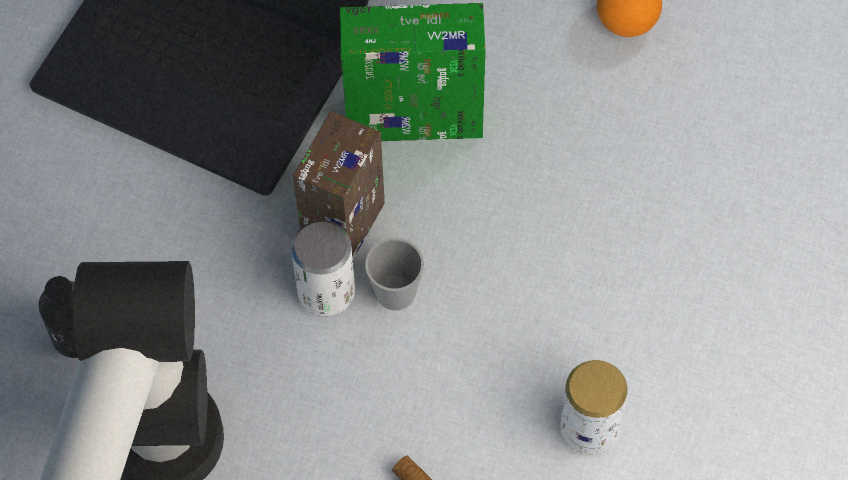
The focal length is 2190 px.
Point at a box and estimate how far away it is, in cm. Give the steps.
Pixel: (415, 69)
Edge pixels: (342, 74), (484, 70)
Size in the image = √((484 - 342)² + (74 - 70)²) = 142 px
Actual size ≈ 15.9 cm
Depth = focal length · actual size / size in the image = 2190 · 15.9 / 142 = 245.2 cm
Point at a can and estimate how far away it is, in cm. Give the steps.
Pixel: (323, 268)
Edge pixels: (294, 272), (352, 264)
Size in the image = √((352 - 294)² + (272 - 264)²) = 59 px
Actual size ≈ 6.5 cm
Depth = focal length · actual size / size in the image = 2190 · 6.5 / 59 = 241.3 cm
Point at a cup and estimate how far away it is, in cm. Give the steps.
Pixel: (395, 272)
Edge pixels: (382, 305), (402, 239)
Size in the image = √((402 - 382)² + (305 - 239)²) = 69 px
Actual size ≈ 7.9 cm
Depth = focal length · actual size / size in the image = 2190 · 7.9 / 69 = 250.7 cm
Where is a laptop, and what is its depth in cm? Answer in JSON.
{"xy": [202, 77], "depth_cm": 262.3}
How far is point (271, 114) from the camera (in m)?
2.599
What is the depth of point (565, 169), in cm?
257.9
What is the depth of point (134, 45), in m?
2.644
